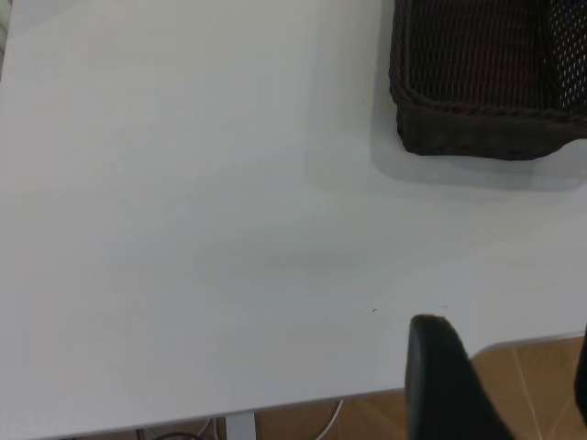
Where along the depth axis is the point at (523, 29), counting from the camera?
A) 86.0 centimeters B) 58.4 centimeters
B)
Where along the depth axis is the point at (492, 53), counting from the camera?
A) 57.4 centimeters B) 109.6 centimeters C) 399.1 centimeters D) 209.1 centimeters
A)
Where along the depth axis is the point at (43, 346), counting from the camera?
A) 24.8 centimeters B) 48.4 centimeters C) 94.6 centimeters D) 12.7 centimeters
B)
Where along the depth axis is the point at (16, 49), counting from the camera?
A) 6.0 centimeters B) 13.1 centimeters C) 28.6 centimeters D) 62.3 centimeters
D)
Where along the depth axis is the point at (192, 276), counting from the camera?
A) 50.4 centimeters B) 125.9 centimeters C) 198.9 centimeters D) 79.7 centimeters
A)
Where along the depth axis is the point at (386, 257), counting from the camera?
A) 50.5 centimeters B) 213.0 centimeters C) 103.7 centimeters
A)
